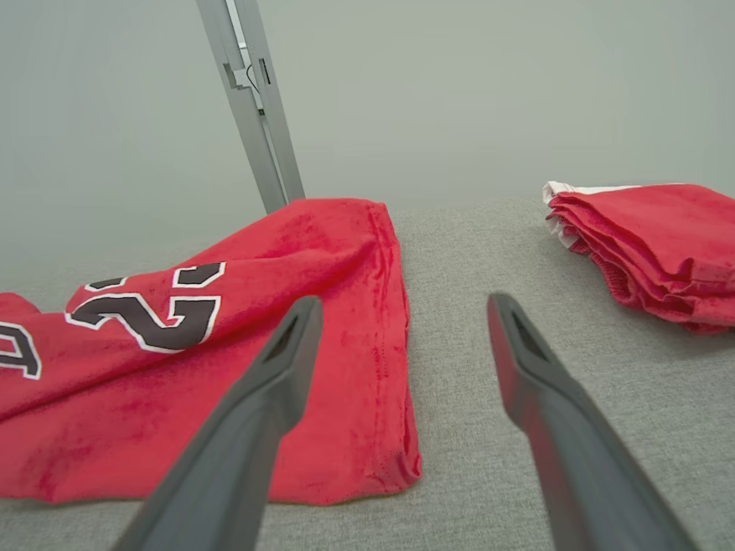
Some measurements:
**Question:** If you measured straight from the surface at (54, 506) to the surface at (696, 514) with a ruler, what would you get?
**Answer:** 11.3in

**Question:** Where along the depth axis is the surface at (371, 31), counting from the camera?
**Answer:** 23.0in

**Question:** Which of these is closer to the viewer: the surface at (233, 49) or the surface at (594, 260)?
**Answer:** the surface at (594, 260)

